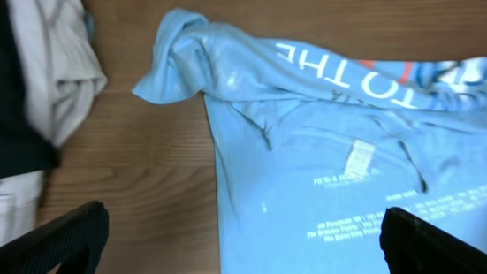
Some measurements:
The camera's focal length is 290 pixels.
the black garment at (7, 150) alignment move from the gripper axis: left: 185 mm, down: 49 mm
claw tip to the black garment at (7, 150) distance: 223 mm
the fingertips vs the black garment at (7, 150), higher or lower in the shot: lower
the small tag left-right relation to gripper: right
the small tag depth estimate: 364 mm
